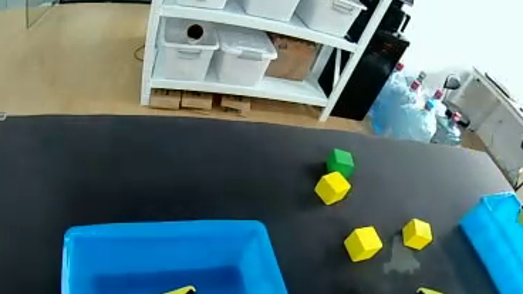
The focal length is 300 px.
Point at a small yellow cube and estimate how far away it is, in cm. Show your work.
Pixel: (363, 245)
Opposite edges: (347, 251), (378, 236)
Apparent size = √((378 - 347)² + (251 - 236)²) = 34 px
True size ≈ 4.2 cm
Depth = focal length × true size / apparent size = 300 × 4.2 / 34 = 37.1 cm
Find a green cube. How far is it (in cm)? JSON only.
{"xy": [340, 162], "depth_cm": 43.0}
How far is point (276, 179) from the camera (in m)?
0.396
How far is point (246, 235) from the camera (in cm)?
25.5
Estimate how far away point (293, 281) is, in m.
0.306
